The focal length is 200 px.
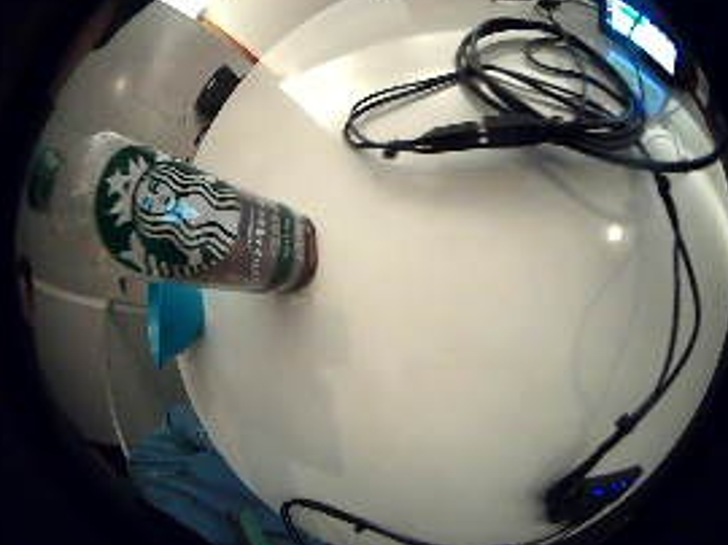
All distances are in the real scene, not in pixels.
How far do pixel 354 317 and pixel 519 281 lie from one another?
9.8cm

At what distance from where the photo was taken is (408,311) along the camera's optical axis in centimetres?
11.4

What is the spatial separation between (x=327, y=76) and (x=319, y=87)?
0.02 meters

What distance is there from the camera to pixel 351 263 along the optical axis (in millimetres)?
136

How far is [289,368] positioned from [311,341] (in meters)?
0.04

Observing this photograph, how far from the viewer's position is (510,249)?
90 mm

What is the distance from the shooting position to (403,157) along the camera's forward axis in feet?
0.41

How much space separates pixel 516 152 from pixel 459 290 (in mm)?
91

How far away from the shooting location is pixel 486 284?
0.311ft

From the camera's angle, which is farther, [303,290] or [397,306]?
[303,290]

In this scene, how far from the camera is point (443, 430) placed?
95mm

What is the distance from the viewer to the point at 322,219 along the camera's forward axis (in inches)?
6.01

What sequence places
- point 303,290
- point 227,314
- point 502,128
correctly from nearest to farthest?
1. point 502,128
2. point 303,290
3. point 227,314

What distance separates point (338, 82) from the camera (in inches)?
6.67

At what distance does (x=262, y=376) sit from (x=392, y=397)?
128 mm

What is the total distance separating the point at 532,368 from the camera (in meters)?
0.08

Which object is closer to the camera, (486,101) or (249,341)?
(486,101)

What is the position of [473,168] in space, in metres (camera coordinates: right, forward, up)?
(0.066, 0.102, 0.061)

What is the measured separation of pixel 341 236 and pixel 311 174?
0.07 m

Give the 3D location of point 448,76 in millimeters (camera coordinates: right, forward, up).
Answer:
(65, 104, 150)

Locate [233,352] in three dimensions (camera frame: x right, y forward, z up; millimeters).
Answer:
(-145, 198, -92)

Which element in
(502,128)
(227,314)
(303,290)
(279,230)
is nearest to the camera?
(502,128)

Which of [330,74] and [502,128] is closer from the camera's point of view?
[502,128]
